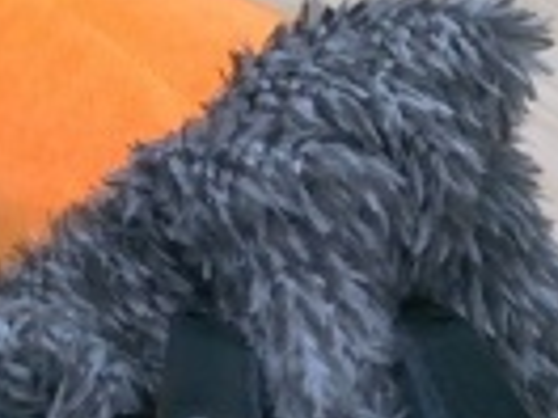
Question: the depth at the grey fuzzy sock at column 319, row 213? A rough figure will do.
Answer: 9 cm

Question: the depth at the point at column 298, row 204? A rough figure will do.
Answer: 9 cm

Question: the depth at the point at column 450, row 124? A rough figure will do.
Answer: 9 cm

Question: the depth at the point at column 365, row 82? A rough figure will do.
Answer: 9 cm

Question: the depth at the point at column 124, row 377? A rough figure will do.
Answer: 9 cm

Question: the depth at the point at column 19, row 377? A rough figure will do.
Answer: 9 cm

